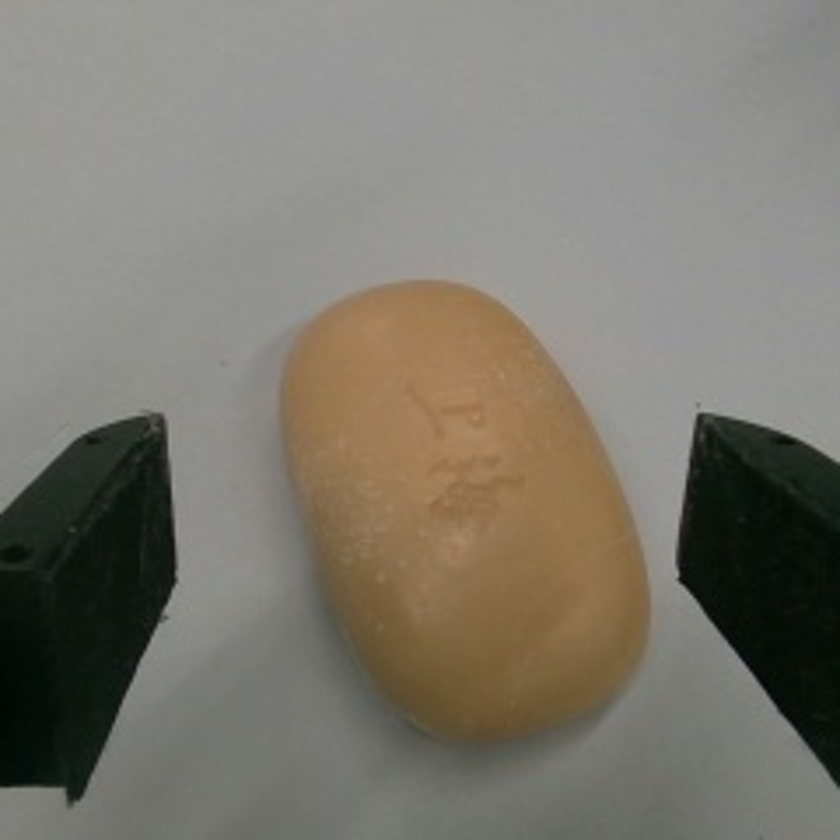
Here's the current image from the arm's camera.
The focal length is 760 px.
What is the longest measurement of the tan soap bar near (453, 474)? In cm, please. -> 8.9
